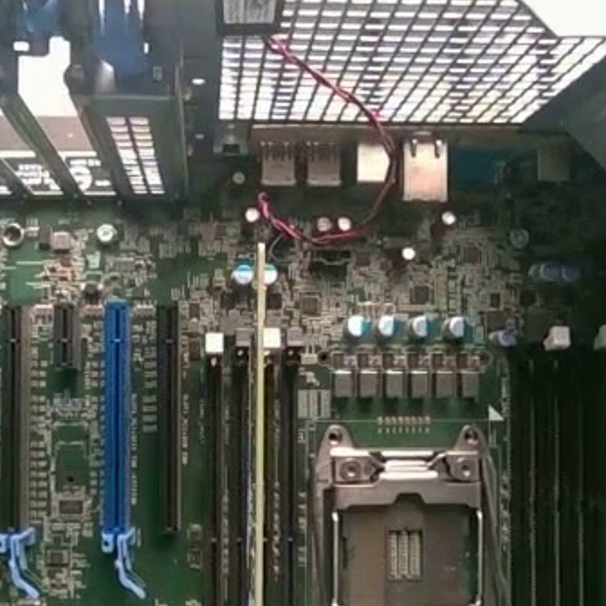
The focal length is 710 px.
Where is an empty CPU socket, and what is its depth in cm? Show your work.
Location: (404, 541)
Edges: (319, 547), (483, 539)
Span in pixels = √((483 − 319)² + (547 − 539)²) = 164 px
Physical span ≈ 6.7 cm
Distance = focal length × physical span ÷ span in pixels = 710 × 6.7 ÷ 164 = 29.0 cm
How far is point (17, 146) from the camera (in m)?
0.229
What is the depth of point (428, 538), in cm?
28.7
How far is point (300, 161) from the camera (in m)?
0.284
